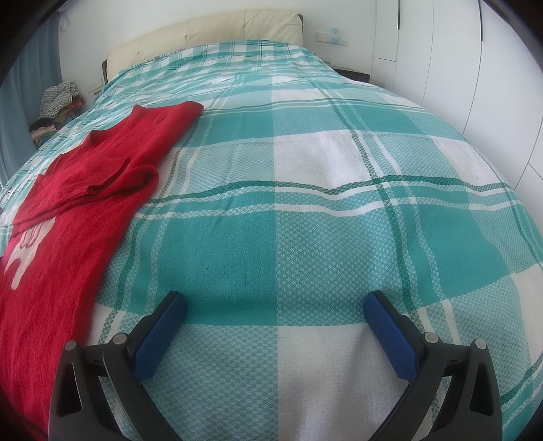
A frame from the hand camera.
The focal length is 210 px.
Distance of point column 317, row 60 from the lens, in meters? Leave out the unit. 0.871
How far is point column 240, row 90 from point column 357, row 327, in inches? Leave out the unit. 16.0
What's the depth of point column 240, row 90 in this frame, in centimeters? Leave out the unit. 32.4
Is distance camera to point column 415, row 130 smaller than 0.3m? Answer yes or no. yes
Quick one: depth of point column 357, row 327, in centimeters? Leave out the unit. 8.8
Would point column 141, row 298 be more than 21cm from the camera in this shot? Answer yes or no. no
